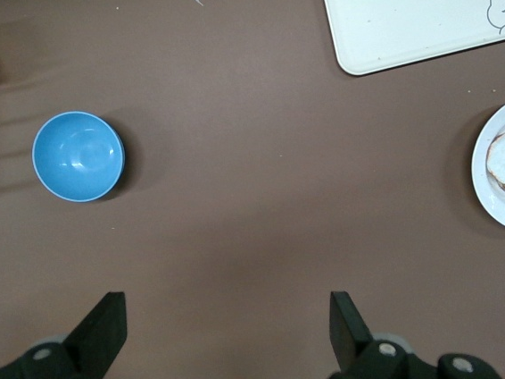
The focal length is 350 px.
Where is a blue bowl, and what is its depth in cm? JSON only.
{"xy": [78, 155], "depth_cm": 55.0}
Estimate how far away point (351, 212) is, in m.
0.568
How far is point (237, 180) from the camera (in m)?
0.564
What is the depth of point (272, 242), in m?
0.573
